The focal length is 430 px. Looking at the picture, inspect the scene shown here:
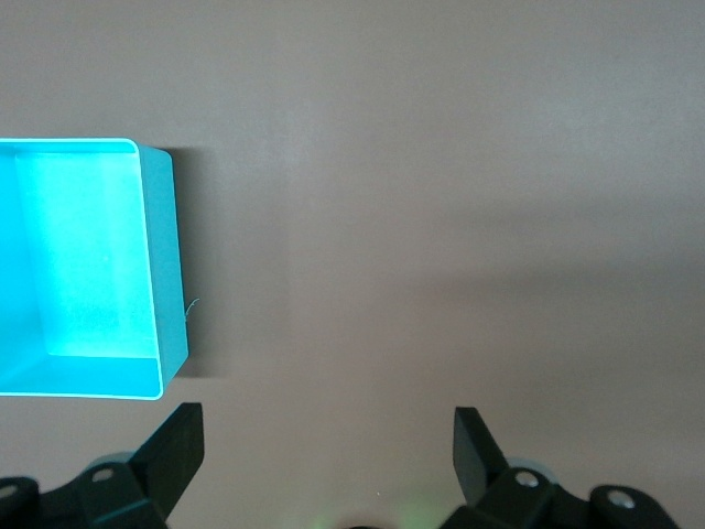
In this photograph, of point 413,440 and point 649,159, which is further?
point 413,440

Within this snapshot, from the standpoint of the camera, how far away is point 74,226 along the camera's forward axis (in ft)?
1.98

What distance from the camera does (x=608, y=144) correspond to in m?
0.55

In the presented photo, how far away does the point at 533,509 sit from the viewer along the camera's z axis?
94 millimetres

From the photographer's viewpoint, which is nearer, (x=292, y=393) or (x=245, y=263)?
(x=245, y=263)

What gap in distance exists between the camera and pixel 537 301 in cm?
59.5

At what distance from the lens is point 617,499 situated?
95mm

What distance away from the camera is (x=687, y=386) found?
0.61 meters

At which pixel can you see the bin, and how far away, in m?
(166, 266), 0.561 m

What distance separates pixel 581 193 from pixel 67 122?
692mm

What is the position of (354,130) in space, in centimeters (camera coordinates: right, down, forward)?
(-0.2, -18.0, 55.5)

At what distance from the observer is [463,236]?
580mm

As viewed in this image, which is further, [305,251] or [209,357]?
[209,357]

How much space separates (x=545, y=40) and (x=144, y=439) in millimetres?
807

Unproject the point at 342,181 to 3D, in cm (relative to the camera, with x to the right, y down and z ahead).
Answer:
(-1.9, -11.7, 57.0)

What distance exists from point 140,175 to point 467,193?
404mm

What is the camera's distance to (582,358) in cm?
61.1

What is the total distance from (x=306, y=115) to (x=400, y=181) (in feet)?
0.49
